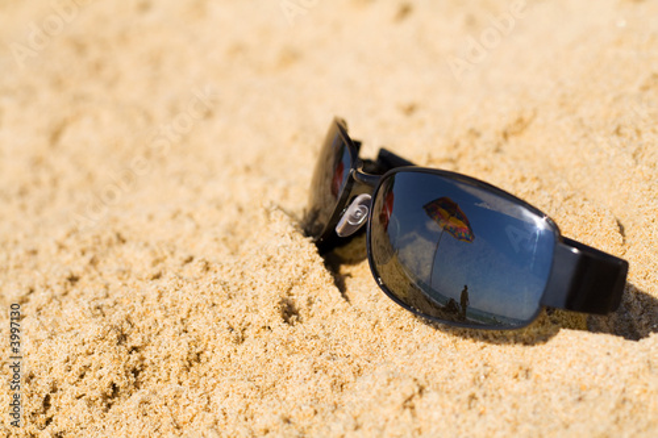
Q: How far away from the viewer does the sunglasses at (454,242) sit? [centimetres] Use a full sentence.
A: Along the camera's viewing axis, the sunglasses at (454,242) is 23.5 cm out.
